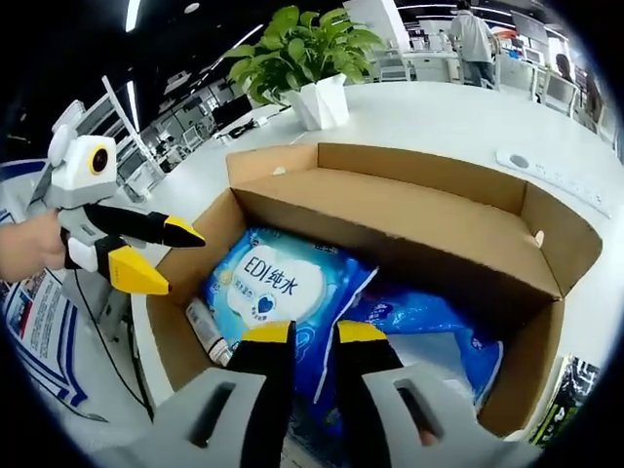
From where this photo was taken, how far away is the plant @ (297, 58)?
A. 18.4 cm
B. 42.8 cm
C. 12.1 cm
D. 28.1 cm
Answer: D
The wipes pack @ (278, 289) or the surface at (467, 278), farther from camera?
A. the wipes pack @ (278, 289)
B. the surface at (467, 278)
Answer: A
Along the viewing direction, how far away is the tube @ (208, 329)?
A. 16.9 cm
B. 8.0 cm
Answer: A
